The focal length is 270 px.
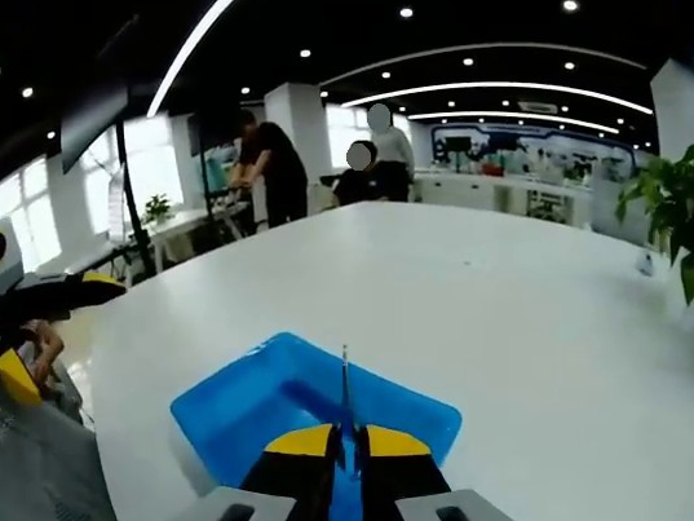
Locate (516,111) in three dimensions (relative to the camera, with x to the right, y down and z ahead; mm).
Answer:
(3427, -3190, 4238)

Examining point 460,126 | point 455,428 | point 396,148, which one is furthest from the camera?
point 460,126

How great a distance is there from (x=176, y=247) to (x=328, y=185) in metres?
2.010

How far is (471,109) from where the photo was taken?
473.7cm

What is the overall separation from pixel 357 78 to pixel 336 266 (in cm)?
460.6

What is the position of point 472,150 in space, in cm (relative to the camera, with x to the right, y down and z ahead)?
(233.9, -214.0, 450.8)

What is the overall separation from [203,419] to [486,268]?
1.556ft

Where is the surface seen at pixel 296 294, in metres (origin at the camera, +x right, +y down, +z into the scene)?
(-0.080, 0.053, 0.425)

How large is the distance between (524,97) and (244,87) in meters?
4.804

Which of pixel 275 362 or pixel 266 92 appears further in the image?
pixel 266 92

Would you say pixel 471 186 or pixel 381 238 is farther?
pixel 471 186

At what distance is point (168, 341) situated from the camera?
1.058 feet

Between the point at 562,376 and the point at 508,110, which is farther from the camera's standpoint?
the point at 508,110

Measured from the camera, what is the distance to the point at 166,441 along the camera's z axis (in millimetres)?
166

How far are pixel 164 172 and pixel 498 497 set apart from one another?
453.4cm

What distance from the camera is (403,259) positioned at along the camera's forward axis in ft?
1.716

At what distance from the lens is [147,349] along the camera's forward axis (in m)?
0.305

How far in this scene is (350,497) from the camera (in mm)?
126

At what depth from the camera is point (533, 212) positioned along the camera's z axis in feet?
11.727

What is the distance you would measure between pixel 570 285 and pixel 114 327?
0.835 meters

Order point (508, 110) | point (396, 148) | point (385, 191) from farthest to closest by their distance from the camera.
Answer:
point (508, 110), point (396, 148), point (385, 191)

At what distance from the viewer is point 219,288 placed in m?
0.484

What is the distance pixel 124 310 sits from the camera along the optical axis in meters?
0.441
